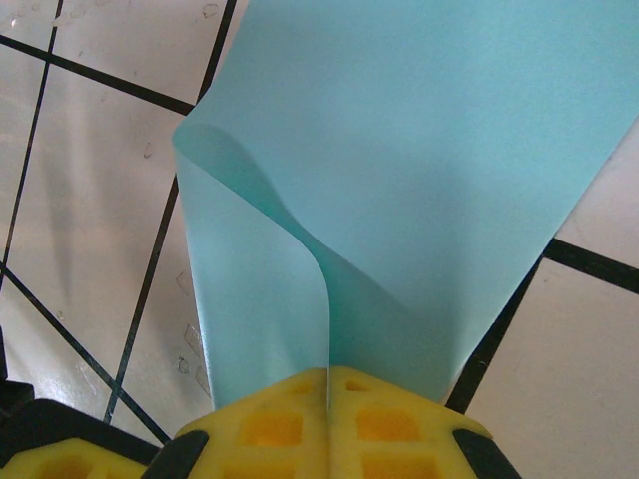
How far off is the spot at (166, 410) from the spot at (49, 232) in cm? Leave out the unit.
9.6
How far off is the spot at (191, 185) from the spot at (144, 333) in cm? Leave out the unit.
5.4
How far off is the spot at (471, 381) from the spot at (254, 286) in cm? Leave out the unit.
5.8
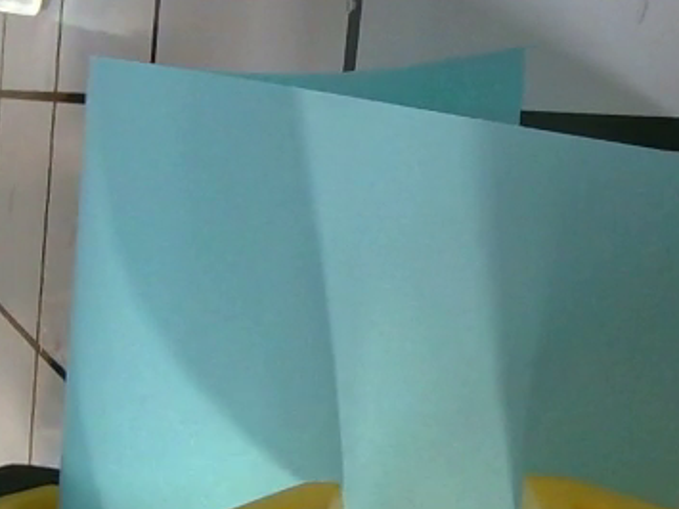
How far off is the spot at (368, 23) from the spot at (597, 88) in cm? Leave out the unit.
5.4
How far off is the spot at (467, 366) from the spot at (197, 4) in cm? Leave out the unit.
13.7
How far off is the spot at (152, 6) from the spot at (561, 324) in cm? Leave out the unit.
17.4
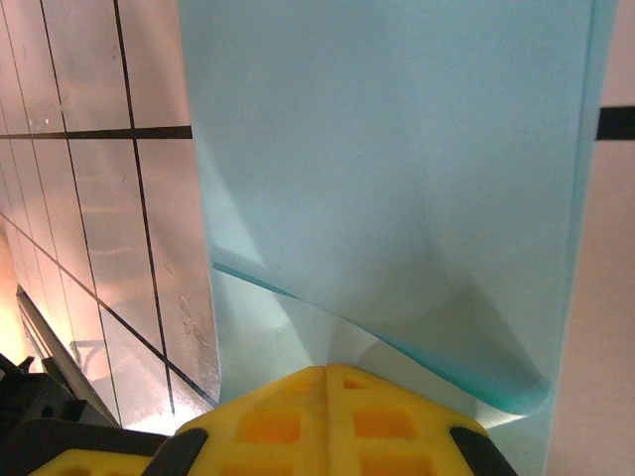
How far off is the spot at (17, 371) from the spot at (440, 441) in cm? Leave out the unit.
14.2
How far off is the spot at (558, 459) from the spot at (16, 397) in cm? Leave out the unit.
15.6
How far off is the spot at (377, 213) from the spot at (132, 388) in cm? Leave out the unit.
21.8
